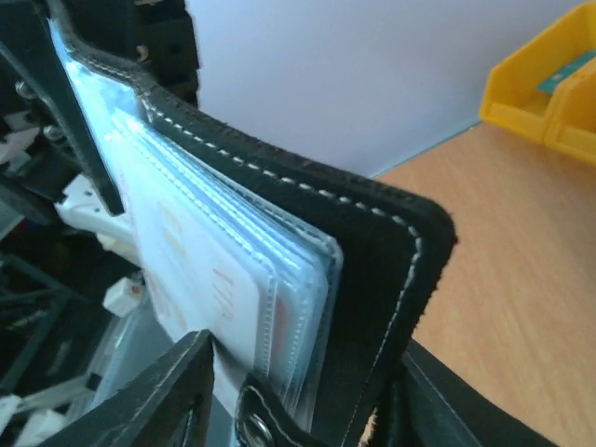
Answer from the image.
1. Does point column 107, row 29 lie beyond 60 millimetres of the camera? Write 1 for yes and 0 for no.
1
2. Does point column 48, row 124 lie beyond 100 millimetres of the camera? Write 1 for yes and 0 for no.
1
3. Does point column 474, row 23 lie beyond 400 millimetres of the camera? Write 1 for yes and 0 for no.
1
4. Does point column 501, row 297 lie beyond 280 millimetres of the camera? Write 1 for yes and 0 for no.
1
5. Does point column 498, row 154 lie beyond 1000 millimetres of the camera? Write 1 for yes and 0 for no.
0
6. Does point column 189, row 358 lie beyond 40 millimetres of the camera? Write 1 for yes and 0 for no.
1
